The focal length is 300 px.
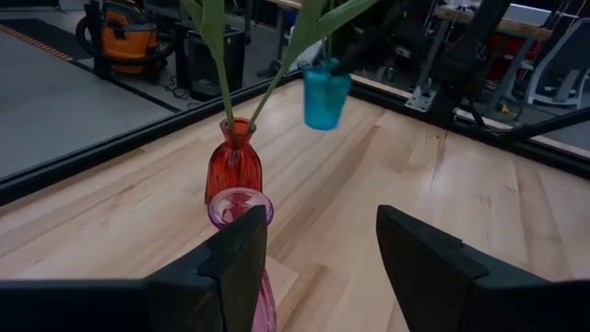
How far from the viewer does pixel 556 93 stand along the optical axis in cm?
254.1

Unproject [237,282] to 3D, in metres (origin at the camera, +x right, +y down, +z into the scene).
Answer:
(-0.014, 0.026, 0.069)

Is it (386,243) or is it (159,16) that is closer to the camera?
(386,243)

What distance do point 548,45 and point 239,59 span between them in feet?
8.331

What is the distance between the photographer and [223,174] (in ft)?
1.057

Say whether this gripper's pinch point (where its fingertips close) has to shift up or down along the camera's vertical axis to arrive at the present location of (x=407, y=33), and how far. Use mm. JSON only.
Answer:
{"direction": "up", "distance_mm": 192}

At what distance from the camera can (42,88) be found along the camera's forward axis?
217.6 centimetres

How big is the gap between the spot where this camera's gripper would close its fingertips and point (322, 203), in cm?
29.1

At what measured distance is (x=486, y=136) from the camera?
2.157 ft

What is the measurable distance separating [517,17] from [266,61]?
2400 millimetres

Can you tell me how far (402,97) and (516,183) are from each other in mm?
333

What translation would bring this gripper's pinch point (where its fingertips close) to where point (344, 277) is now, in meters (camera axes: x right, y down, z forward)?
(0.039, 0.093, 0.199)

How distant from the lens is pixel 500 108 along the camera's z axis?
2.965 m

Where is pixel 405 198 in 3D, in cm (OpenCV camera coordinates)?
(16.0, 4.4, 44.0)

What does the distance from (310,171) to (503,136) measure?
48.5cm

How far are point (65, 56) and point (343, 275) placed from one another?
134.02 inches

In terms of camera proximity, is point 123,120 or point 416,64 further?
point 123,120

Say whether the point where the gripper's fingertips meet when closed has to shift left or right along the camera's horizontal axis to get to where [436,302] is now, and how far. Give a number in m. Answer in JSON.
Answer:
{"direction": "right", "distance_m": 0.023}

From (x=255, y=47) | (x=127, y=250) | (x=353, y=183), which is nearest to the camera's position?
(x=127, y=250)

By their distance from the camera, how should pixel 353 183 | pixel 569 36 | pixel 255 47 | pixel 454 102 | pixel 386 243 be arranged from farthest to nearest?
pixel 255 47 → pixel 569 36 → pixel 454 102 → pixel 353 183 → pixel 386 243

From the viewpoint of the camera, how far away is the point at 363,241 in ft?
1.166

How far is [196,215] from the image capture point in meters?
0.345

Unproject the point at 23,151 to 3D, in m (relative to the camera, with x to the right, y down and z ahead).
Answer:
(-1.472, -0.092, 1.591)

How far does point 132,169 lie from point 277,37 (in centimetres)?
328.8

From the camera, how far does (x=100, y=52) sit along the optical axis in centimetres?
242.8

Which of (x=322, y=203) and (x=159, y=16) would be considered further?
(x=159, y=16)

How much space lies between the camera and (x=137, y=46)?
2.454 m
